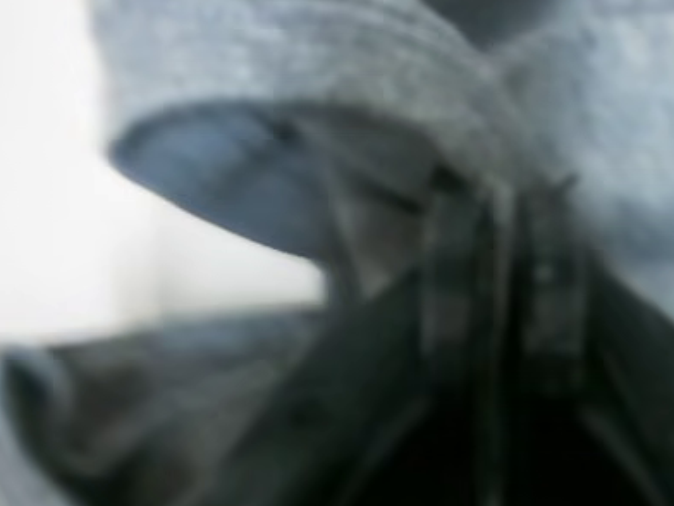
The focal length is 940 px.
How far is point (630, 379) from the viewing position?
8.2 cm

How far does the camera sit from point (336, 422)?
0.083 m

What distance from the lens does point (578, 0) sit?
0.582 feet

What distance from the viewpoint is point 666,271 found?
16.4 cm

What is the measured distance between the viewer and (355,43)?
135mm

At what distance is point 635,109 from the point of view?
6.55 inches

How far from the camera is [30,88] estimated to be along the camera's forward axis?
0.770 ft

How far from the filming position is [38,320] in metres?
0.229

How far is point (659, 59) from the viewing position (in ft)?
0.547

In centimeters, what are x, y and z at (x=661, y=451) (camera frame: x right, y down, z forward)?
(2.7, 1.6, 7.3)
